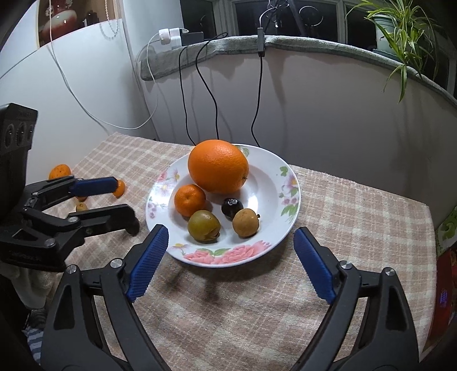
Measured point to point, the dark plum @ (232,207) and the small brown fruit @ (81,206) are 10.4 inches apart.
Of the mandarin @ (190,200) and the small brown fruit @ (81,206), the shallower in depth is the mandarin.
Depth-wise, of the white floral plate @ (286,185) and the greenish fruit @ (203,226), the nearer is the greenish fruit.
